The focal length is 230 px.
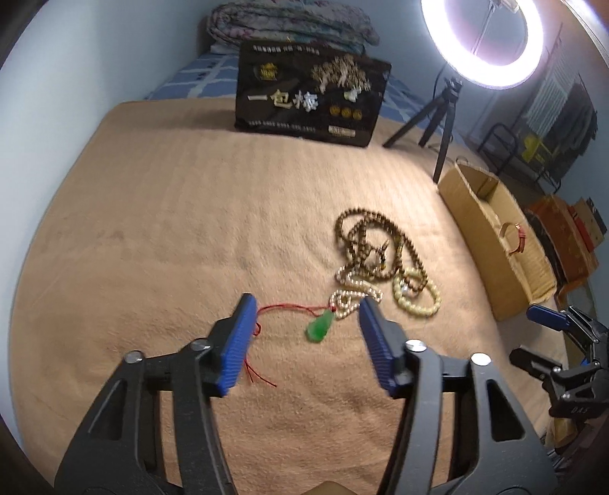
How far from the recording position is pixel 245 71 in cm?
27.1

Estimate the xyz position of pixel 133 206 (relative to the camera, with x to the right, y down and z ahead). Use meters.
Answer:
(-0.202, -0.039, 0.221)

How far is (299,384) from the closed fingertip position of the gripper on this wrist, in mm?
89

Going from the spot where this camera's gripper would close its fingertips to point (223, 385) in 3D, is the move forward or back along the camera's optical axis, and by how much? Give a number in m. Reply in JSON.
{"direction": "back", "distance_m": 0.067}

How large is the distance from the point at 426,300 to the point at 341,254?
112 mm

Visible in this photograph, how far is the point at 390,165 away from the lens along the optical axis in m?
0.372

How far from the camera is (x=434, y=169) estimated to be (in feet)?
1.363

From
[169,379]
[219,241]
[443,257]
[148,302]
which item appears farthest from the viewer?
[443,257]

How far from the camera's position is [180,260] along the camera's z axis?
202 millimetres

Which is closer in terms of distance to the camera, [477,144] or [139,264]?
[139,264]

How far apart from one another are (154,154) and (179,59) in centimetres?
62.0

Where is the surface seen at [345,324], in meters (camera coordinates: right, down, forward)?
(0.037, 0.077, 0.202)

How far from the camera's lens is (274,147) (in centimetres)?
33.2

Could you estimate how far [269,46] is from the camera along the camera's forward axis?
24.8 centimetres

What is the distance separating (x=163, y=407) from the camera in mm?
126

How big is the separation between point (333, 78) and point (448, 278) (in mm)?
332

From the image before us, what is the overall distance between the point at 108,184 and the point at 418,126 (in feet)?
2.395

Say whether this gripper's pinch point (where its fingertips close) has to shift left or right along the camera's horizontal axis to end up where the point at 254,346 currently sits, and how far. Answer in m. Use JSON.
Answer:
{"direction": "left", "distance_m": 0.041}

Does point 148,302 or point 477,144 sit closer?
point 148,302

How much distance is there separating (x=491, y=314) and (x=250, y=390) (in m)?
0.312

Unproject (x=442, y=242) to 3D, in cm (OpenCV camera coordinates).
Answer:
(19.2, 0.4, 29.0)

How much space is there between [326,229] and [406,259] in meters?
0.103

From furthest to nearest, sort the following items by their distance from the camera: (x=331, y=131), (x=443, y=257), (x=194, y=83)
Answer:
1. (x=194, y=83)
2. (x=331, y=131)
3. (x=443, y=257)

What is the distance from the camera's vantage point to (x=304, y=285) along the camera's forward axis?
217mm

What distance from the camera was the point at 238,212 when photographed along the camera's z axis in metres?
0.249

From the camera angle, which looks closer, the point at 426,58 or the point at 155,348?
the point at 155,348

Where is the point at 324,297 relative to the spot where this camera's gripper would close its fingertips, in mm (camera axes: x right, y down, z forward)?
(19, 19, 84)
